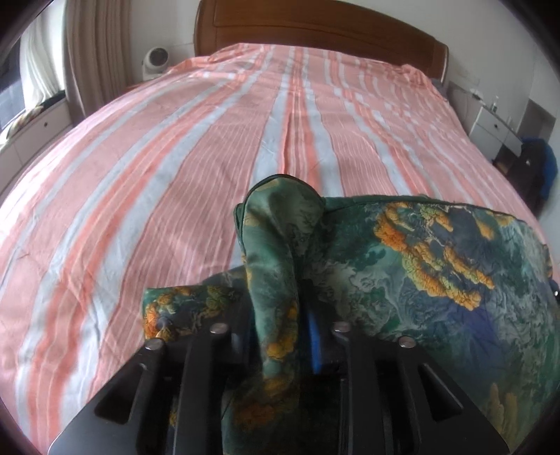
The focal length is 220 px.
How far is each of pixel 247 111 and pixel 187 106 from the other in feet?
0.43

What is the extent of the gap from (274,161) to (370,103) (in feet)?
2.10

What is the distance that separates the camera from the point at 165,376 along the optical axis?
0.178ft

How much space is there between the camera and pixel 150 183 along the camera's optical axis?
0.20 meters

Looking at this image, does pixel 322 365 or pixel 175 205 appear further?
pixel 175 205

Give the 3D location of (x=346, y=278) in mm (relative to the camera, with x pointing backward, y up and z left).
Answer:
(-123, -28, -40)

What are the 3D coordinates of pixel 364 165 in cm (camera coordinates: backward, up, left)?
(-29.4, 9.9, -12.7)

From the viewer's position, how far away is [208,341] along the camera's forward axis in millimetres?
68

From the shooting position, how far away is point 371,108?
58.5cm

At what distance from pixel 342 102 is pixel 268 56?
0.77 m

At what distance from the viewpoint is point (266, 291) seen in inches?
3.69

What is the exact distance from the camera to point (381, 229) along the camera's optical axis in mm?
135

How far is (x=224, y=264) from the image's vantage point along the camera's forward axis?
157mm

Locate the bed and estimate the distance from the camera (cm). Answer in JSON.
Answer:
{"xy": [175, 158], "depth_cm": 23.6}

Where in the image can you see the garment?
(438,266)

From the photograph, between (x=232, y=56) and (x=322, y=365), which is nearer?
(x=322, y=365)

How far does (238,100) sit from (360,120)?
29.6 centimetres

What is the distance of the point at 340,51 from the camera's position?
110.9 cm

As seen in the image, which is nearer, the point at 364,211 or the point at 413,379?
the point at 413,379
